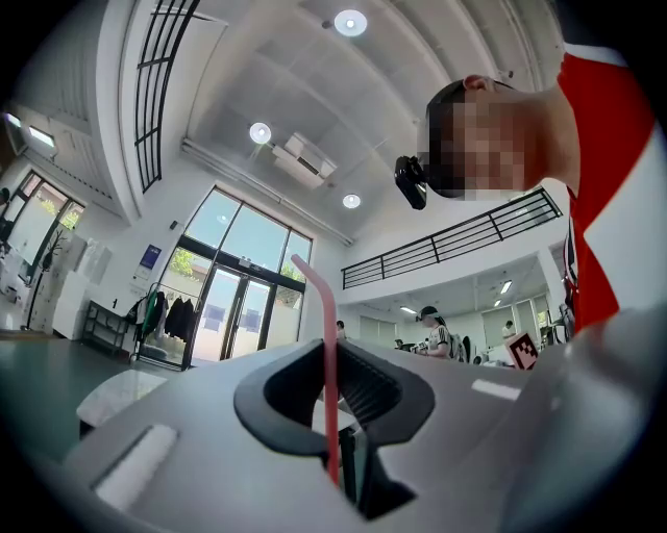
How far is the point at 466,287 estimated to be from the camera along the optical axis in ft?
12.128

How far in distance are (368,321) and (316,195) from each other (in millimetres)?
5314

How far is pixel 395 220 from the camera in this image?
189.14 inches

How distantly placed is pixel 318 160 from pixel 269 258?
2.917 metres

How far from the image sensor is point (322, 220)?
5169 millimetres

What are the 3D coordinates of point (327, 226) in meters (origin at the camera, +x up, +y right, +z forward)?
(1.280, -0.096, 5.285)

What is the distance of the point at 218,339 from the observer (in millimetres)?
2731

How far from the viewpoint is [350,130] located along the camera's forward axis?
357.7 cm

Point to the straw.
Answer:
[329,354]

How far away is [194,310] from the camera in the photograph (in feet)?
8.221

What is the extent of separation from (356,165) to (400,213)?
6.878 feet

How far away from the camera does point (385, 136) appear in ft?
12.069

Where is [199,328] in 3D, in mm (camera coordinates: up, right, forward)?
(-1331, -2679, 2532)

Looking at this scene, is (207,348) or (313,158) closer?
(207,348)

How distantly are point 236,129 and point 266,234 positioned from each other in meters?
3.216

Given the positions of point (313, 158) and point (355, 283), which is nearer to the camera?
point (313, 158)

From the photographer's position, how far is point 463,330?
17.157ft

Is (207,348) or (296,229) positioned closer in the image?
(207,348)
